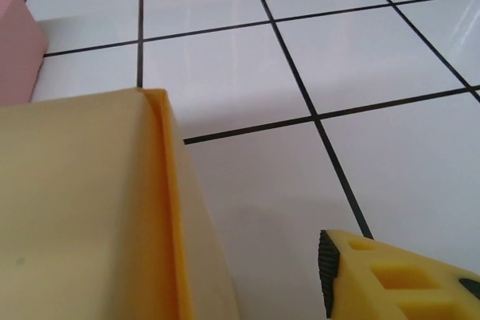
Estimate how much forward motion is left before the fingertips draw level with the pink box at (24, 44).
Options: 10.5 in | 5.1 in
5.1 in
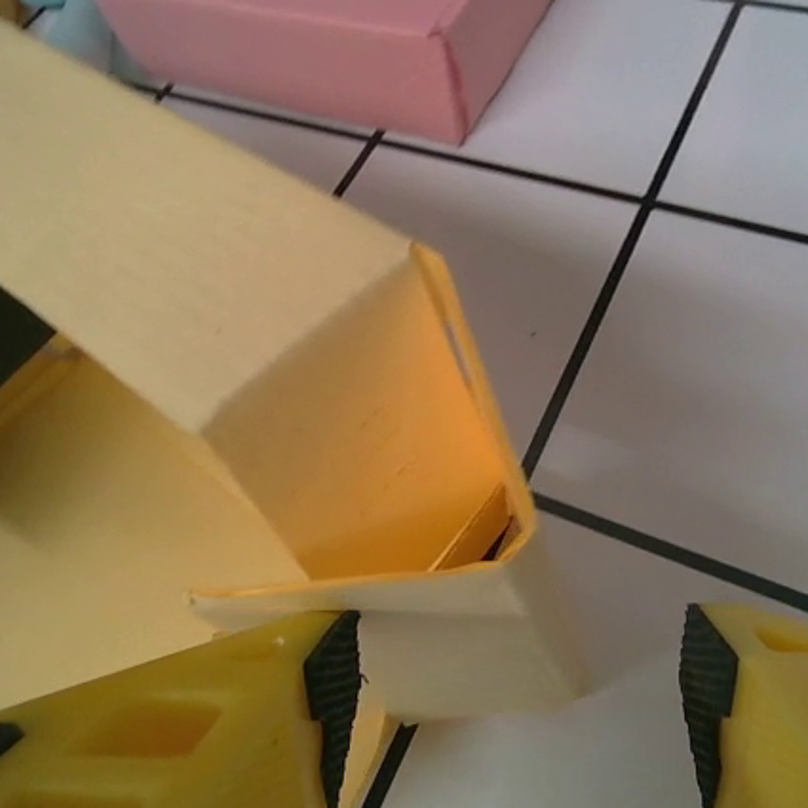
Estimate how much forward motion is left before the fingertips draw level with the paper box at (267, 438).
0.5 in
